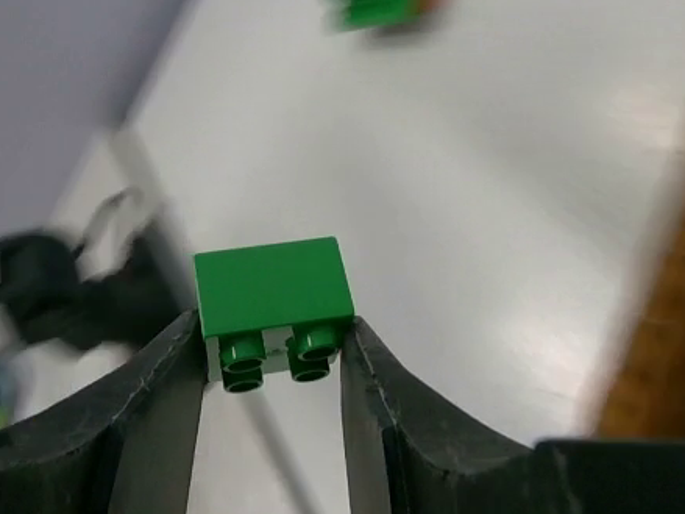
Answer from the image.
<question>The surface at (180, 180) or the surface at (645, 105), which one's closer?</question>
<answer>That's the surface at (645, 105).</answer>
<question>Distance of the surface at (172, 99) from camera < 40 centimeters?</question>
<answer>No</answer>
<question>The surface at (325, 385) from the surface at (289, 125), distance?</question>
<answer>roughly 19.7 centimeters</answer>
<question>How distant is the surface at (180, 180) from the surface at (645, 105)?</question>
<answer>It's about 39.9 centimeters.</answer>
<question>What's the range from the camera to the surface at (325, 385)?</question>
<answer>The depth is 39.4 centimeters.</answer>
